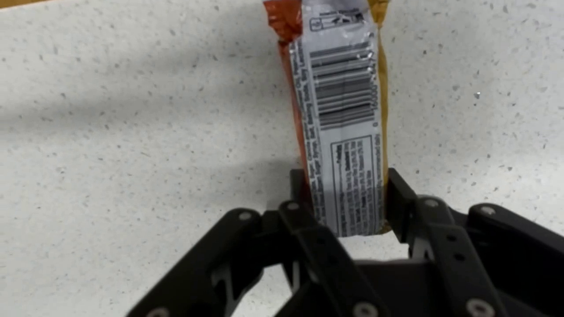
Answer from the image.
how much further is the spot at x=104, y=165 than the spot at x=62, y=70 from the cam
Use a full sentence.
Answer:
The depth of the spot at x=104, y=165 exceeds that of the spot at x=62, y=70 by 2.8cm.
For this image, determine the depth of the wrapped snack bar at x=344, y=101. Use a full sentence.
Answer:
From the lens, the wrapped snack bar at x=344, y=101 is about 13.6cm away.
Depth ordering question: the spot at x=435, y=136 in front of the spot at x=386, y=179 relative to the camera?
Answer:
No
What's the z-distance of the spot at x=332, y=92 from the camera? Use a full sentence.
Answer:
From the viewpoint of this photo, the spot at x=332, y=92 is 13.5cm away.
How far does the spot at x=443, y=103 lie from the point of view of this shot? Use a full sentence.
Answer:
The camera is separated from the spot at x=443, y=103 by 16.8cm.
How far is the wrapped snack bar at x=344, y=101 to the spot at x=332, y=92? Use a full sentence.
Answer:
Measured in 3D, the distance from the wrapped snack bar at x=344, y=101 to the spot at x=332, y=92 is 0.6cm.
Estimate how far from the lens the spot at x=410, y=36 is. Use a full sentence.
Answer:
The distance between the lens and the spot at x=410, y=36 is 15.4cm.
